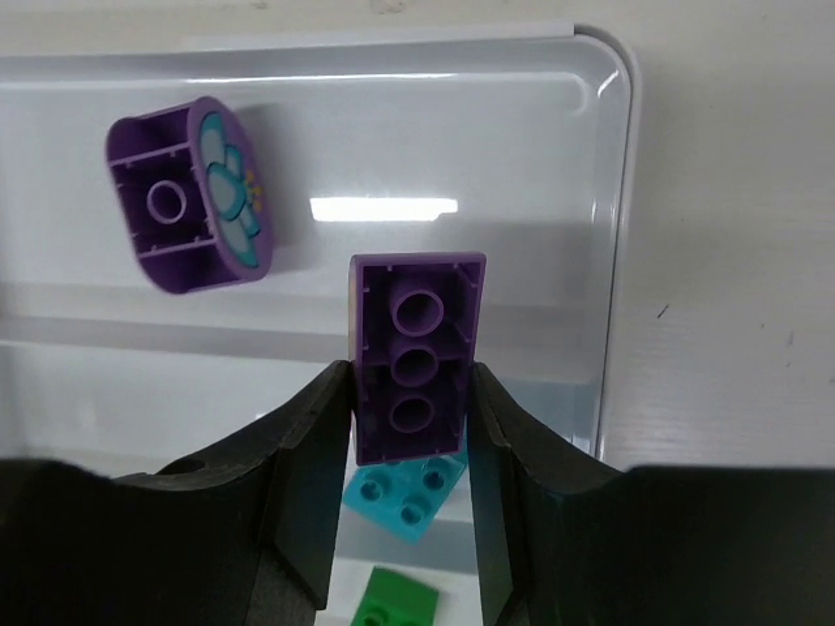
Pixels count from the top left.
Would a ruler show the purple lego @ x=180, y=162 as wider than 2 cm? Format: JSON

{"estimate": true}

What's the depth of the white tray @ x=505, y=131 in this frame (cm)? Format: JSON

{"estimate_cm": 18.0}

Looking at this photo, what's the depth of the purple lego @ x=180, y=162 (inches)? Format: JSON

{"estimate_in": 6.4}

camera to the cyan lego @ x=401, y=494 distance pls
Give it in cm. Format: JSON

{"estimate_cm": 17.5}

